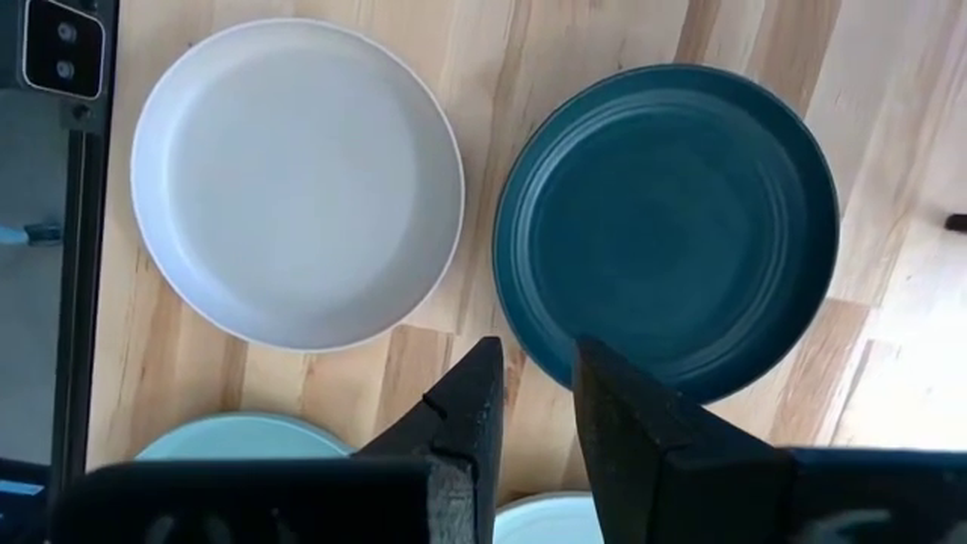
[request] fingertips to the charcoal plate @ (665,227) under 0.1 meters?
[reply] no
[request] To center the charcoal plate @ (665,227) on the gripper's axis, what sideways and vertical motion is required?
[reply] right by 0.094 meters, down by 0.023 meters
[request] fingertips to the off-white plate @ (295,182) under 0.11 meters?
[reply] no
